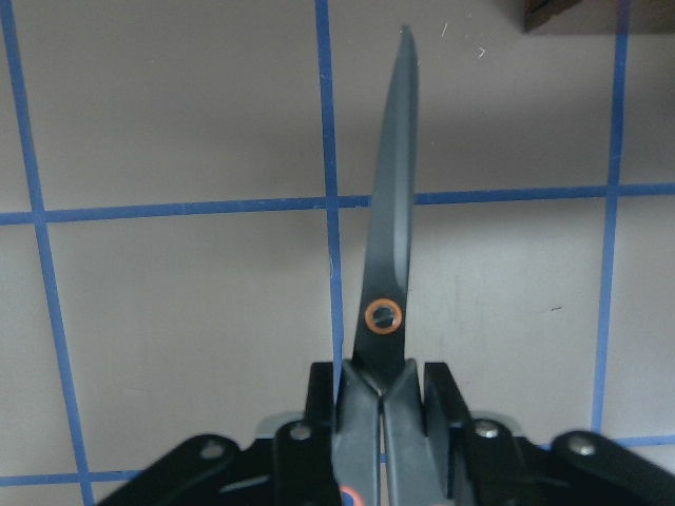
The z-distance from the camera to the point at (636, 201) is 41.4 centimeters.
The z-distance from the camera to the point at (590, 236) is 41.8 centimeters.
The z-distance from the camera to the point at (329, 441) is 11.5 centimeters.
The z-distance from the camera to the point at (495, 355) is 43.1 centimeters.
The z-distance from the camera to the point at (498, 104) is 39.7 centimeters.
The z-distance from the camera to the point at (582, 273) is 42.2 centimeters.
